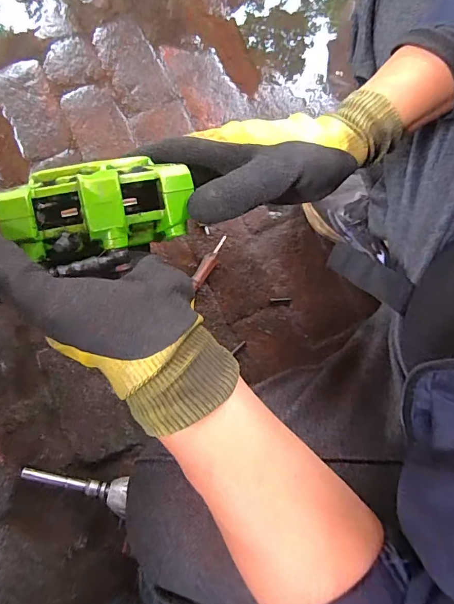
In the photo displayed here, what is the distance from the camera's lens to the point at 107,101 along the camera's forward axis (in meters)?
0.66

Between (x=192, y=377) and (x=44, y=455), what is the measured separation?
50.5 centimetres

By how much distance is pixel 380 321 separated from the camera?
1.582 ft

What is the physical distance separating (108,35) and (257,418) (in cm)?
73.5

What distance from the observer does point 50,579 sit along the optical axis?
2.014 feet

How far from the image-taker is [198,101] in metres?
0.69

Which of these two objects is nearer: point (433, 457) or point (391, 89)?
point (433, 457)

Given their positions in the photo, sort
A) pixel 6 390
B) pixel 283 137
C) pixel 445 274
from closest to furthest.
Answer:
1. pixel 283 137
2. pixel 445 274
3. pixel 6 390

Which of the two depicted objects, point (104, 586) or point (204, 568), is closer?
point (204, 568)

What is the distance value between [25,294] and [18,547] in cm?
58.4

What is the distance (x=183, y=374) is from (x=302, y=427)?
0.15 m

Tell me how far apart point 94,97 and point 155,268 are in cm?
56.5

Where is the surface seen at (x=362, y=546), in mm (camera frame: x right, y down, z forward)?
(69, 129, 259)

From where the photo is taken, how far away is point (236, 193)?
0.873 ft

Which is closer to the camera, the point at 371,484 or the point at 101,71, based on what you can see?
the point at 371,484

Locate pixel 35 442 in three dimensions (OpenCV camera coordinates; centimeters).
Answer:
(-30.3, 21.2, 62.4)

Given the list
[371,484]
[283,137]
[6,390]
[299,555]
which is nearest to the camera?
[299,555]

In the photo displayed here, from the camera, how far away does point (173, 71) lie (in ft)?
2.24

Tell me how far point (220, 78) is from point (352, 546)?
0.70 m

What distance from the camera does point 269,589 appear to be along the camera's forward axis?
257mm

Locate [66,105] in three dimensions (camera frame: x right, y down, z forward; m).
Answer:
(-0.287, -0.355, 0.647)

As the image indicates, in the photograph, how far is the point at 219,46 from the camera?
70.9 centimetres

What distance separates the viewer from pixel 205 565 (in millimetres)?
287
